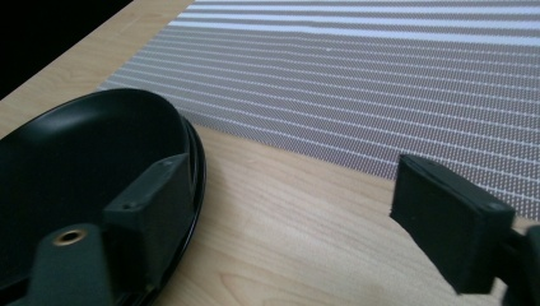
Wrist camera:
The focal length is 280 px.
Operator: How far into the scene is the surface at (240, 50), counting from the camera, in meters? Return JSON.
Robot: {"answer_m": 0.317}
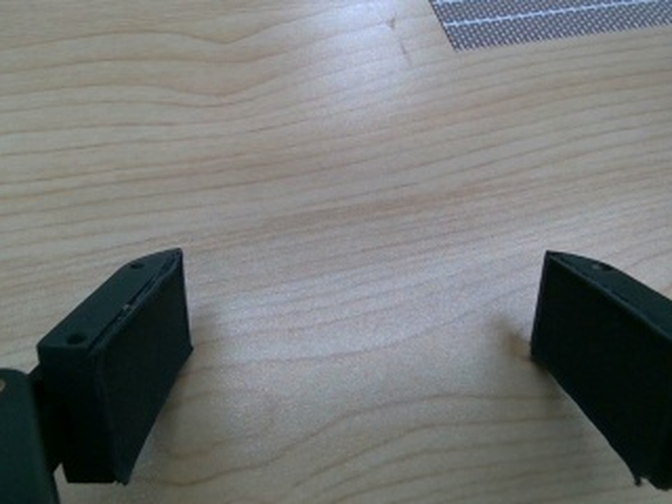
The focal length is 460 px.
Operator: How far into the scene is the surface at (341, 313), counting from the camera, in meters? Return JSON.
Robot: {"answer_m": 0.107}
